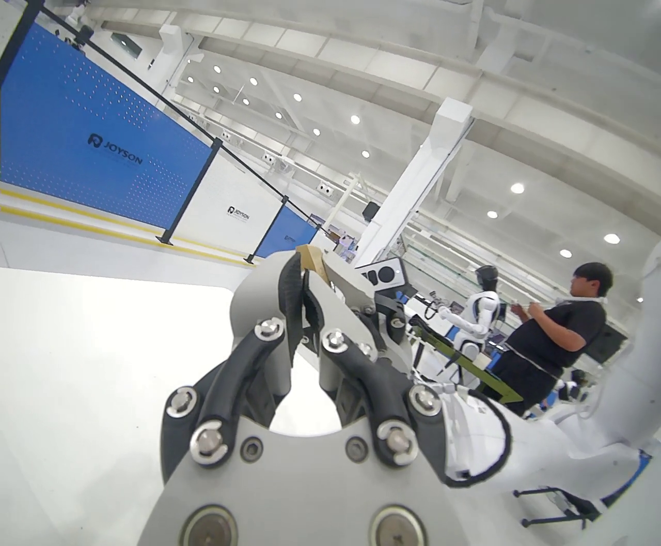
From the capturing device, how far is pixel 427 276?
712.0 cm

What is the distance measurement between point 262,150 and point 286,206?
4.687 metres

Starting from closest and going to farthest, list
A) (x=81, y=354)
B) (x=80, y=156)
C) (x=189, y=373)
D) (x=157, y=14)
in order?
(x=81, y=354)
(x=189, y=373)
(x=80, y=156)
(x=157, y=14)

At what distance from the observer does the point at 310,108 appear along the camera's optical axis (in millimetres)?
6765

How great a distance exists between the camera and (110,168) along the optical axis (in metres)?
1.793

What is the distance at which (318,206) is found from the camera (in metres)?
7.533

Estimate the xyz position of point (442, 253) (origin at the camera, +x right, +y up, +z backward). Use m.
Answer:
(3.697, 0.644, -6.936)

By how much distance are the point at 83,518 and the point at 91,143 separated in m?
2.269

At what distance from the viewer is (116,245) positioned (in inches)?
72.32

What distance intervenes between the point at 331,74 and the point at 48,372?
766.5cm

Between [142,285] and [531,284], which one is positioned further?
[531,284]

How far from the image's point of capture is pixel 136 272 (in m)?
1.706

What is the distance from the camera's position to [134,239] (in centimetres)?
209.8

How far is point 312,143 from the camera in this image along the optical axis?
7457 millimetres

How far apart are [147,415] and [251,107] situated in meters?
9.025

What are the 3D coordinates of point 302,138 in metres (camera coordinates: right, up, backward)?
(-0.315, 4.184, -7.438)

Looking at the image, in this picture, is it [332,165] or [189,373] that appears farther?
[332,165]
